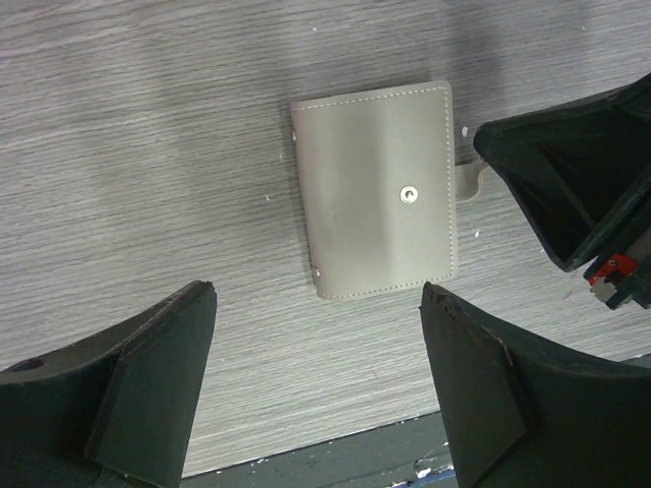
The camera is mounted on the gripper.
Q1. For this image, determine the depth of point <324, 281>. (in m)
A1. About 0.218 m from the camera.

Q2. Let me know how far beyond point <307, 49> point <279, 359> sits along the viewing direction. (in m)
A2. Around 0.054 m deeper.

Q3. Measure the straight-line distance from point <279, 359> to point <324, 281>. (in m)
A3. Close to 0.065 m.

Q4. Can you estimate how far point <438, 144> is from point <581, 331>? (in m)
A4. My estimate is 0.186 m.

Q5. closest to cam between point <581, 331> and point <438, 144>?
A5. It's point <438, 144>.

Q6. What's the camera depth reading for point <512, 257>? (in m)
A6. Roughly 0.252 m.

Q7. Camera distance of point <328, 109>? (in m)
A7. I'd say 0.190 m.

